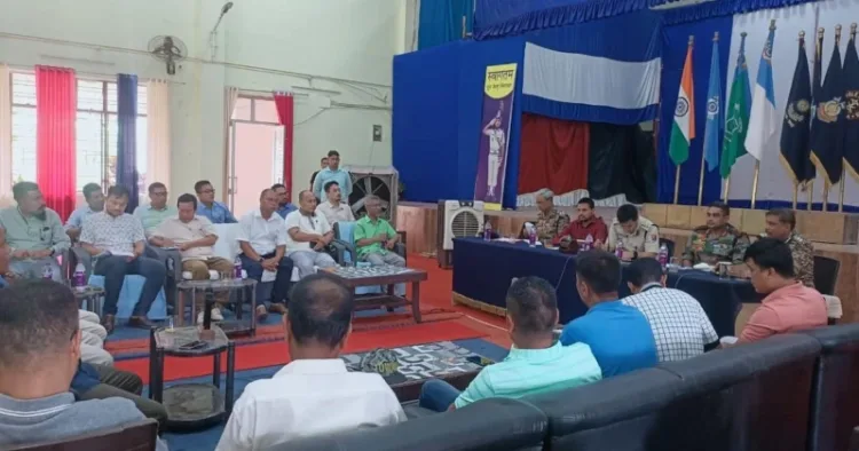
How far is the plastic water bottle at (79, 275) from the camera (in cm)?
434.0
